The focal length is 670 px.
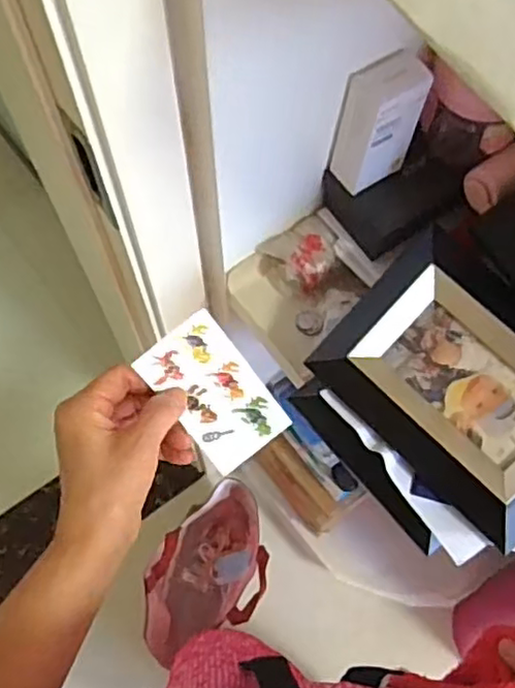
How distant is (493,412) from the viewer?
58.1cm

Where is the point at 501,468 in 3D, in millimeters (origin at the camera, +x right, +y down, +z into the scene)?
(214, 114, 566)

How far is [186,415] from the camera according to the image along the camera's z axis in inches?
16.45

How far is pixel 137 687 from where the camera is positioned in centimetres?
103.9

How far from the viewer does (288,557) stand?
135.0cm

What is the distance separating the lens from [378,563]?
50.51 inches

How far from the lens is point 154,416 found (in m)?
0.389

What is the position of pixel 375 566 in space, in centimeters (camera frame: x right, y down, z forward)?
(23.9, 45.8, 128.2)

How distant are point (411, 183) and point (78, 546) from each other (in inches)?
19.46

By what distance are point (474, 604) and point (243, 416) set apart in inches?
40.38

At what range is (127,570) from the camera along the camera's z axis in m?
1.140

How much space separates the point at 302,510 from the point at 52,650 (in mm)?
887

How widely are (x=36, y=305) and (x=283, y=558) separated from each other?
3.076 feet

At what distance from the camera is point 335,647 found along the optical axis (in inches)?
51.72

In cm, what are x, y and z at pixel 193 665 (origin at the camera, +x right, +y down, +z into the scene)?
(-6.9, 35.4, 67.9)

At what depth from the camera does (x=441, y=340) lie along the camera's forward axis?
0.607 metres
